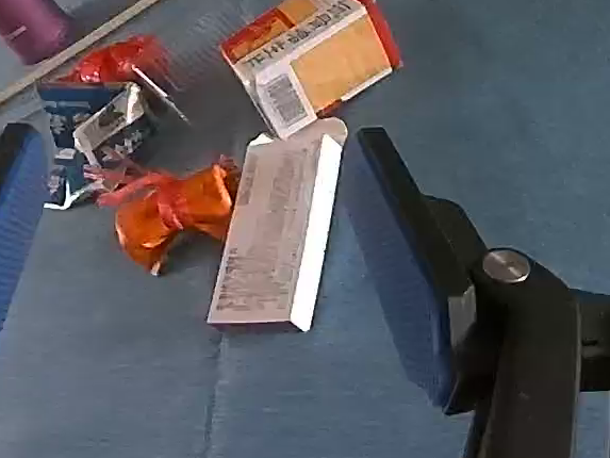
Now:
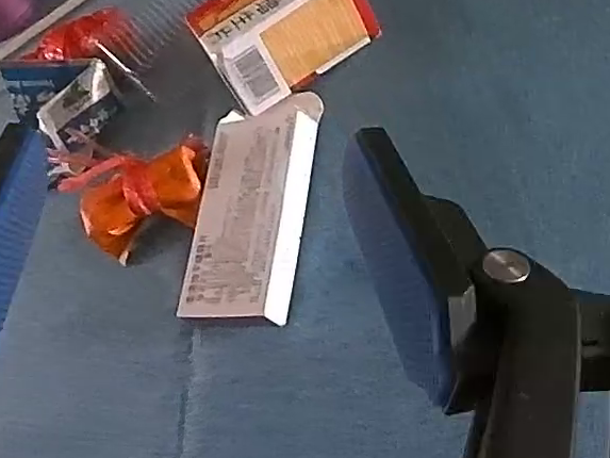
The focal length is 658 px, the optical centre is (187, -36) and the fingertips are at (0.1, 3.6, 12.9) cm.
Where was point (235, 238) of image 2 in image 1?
[264, 251]
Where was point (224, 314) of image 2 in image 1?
[251, 320]
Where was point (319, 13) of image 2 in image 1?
[346, 44]
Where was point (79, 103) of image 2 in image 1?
[114, 124]
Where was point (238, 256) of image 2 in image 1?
[267, 267]
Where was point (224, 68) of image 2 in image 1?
[256, 94]
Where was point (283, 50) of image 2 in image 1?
[312, 78]
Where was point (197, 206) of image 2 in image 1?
[228, 221]
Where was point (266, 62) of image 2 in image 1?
[295, 89]
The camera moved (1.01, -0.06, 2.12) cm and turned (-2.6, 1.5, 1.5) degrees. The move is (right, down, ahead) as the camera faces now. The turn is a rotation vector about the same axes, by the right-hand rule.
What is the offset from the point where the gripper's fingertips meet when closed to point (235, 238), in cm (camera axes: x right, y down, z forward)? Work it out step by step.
In image 1: (264, 251)
Lens distortion: too large to triangulate
Depth ≈ 26.6 cm
Right of the camera ≈ 2.1 cm
Down from the camera ≈ 11.8 cm
From the fingertips = (right, down, depth) - fingertips = (2.1, 11.8, 26.6) - (0.1, 3.6, 12.9) = (2.0, 8.2, 13.7) cm
Would the fingertips close on that exact spot? no
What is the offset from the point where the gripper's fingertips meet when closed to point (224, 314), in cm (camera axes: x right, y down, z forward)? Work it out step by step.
In image 1: (251, 320)
Lens distortion: too large to triangulate
Depth ≈ 24.2 cm
Right of the camera ≈ 1.5 cm
Down from the camera ≈ 14.4 cm
From the fingertips = (right, down, depth) - fingertips = (1.5, 14.4, 24.2) - (0.1, 3.6, 12.9) = (1.4, 10.8, 11.3) cm
Would the fingertips close on that exact spot? no
